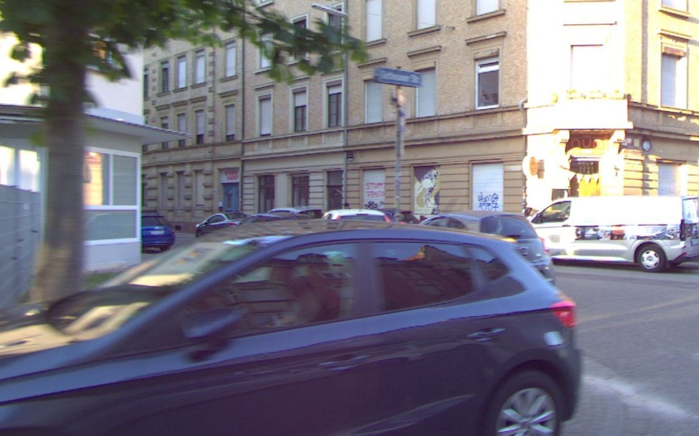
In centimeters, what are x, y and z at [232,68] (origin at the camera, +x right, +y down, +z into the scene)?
(-647, -808, 3493)

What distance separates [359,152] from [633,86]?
12.1 metres

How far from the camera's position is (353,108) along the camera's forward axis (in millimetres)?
27668

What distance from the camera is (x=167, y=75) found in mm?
39833

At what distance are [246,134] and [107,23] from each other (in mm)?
29469

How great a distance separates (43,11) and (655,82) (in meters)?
21.1

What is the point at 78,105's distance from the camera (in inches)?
184

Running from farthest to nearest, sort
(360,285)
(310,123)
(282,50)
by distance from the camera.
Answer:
1. (310,123)
2. (282,50)
3. (360,285)

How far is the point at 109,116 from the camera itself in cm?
1375

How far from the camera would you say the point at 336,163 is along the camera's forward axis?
28652 mm

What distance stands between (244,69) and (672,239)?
83.6 feet

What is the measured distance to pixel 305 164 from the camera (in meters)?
30.1

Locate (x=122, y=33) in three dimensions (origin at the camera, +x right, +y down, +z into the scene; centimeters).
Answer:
(-157, -124, 446)

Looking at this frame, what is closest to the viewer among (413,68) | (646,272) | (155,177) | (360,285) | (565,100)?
(360,285)

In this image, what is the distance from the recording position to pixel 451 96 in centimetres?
2351

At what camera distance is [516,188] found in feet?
70.1

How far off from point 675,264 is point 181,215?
30.2 metres

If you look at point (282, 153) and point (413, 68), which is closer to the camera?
point (413, 68)

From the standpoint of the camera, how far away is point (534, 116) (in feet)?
67.9

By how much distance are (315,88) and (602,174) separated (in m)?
14.8

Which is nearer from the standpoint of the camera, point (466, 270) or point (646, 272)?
point (466, 270)

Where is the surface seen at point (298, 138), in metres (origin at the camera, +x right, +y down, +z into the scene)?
(-2.45, -3.81, 30.58)

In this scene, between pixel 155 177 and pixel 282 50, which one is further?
pixel 155 177
